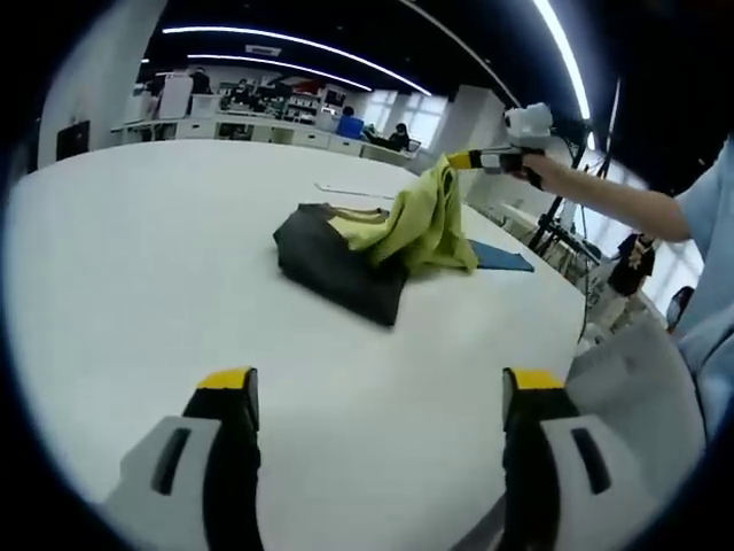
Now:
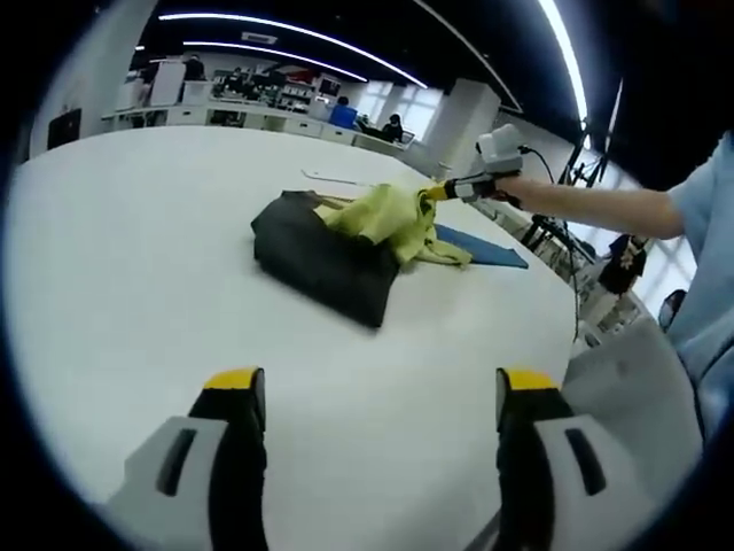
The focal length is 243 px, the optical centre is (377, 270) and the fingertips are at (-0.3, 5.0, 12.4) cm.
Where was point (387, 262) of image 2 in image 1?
[398, 268]
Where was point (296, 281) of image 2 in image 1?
[319, 287]
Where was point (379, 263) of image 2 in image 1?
[390, 269]
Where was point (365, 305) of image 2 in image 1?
[380, 309]
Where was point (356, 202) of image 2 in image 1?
[369, 213]
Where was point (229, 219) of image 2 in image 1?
[251, 231]
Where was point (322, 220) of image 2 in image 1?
[337, 231]
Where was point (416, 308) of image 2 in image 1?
[427, 311]
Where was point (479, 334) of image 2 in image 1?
[485, 335]
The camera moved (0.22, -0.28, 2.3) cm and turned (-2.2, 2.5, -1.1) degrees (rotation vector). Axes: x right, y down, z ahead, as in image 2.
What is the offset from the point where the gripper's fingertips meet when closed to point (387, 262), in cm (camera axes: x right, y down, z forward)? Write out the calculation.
In image 1: (398, 268)
Lens distortion: small
With the camera's turn undone = (398, 268) rotated by (2.2, -2.5, 1.1) degrees = (387, 259)
Shift in y = 259 - 262 = -3 px, too small to triangulate
Estimated depth: about 27.3 cm
Right of the camera = (x - centre x) * depth / focal length = (387 - 377) * 27.3 / 243 = 1.1 cm
Down from the camera = (y - centre y) * depth / focal length = (262 - 270) * 27.3 / 243 = -0.9 cm
Offset = (right, down, depth) - fingertips = (1.1, -0.9, 27.3) - (-0.3, 5.0, 12.4) = (1.4, -5.9, 14.9) cm
Between the fingers? no
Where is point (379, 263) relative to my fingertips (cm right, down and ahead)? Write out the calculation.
In image 1: (390, 269)
Lens distortion: small
With the camera's turn undone = (390, 269) rotated by (2.2, -2.5, 1.1) degrees = (379, 260)
Shift in y = 260 - 263 = -3 px, too small to triangulate
Estimated depth: about 26.2 cm
Right of the camera = (x - centre x) * depth / focal length = (379 - 377) * 26.2 / 243 = 0.2 cm
Down from the camera = (y - centre y) * depth / focal length = (263 - 270) * 26.2 / 243 = -0.8 cm
Offset = (right, down, depth) - fingertips = (0.2, -0.8, 26.2) - (-0.3, 5.0, 12.4) = (0.5, -5.8, 13.8) cm
Between the fingers? no
